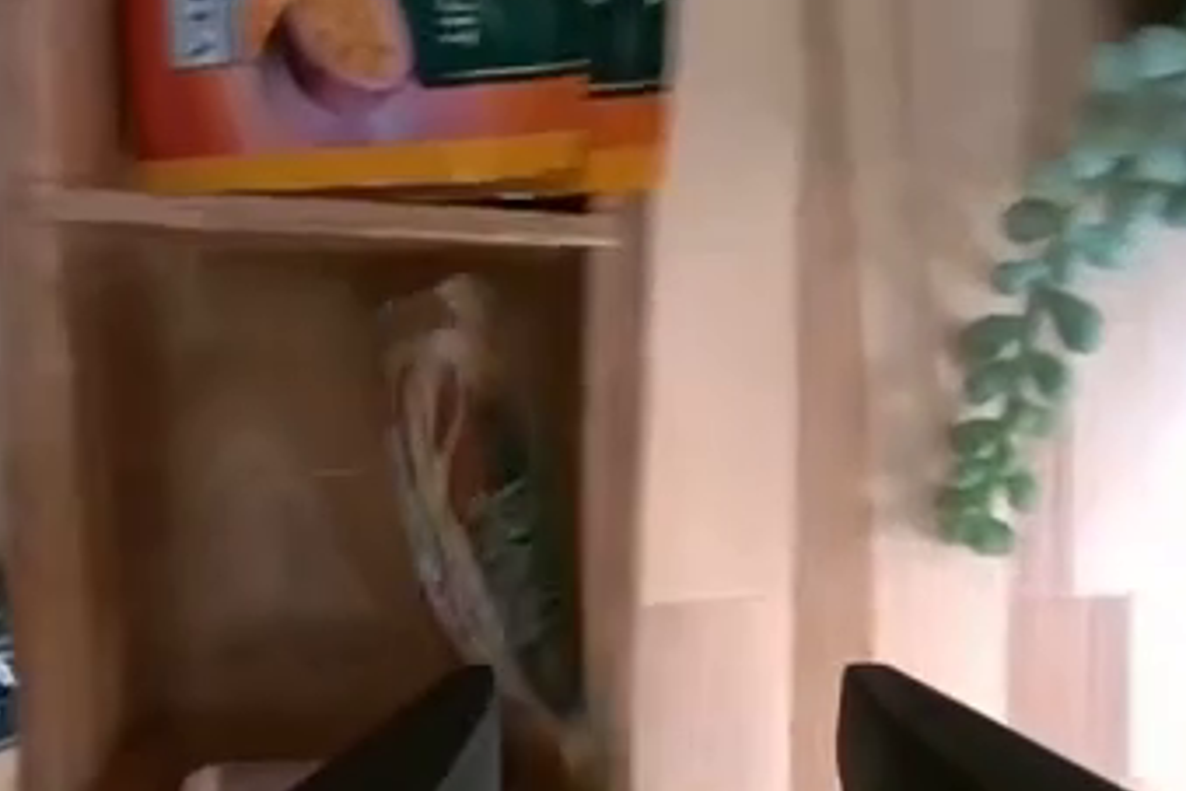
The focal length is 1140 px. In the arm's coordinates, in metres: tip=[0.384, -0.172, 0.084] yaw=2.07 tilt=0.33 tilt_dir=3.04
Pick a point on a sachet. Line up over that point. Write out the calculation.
Sachet: pixel (484, 547)
Going straight down, the gripper lands at: (607, 630)
Error right in the picture ~ -0.015 m
Error up in the picture ~ 0.010 m
Picture right, in the arm's axes = (cos(yaw), sin(yaw)) = (cos(2.07), sin(2.07)) = (-0.479, 0.878)
Picture up, in the arm's axes = (-sin(yaw), cos(yaw)) = (-0.878, -0.479)
Move = error right * picture right + error up * picture up = -0.015 * (-0.479, 0.878) + 0.010 * (-0.878, -0.479) = (-0.002, -0.018) m
New position = tip + move = (0.384, -0.172) + (-0.002, -0.018) = (0.382, -0.190) m
Distance to move = sqrt((-0.002)**2 + (-0.018)**2) = 0.018 m
Lined up already (within 0.02 m)? 0.018 < 0.02, so yes
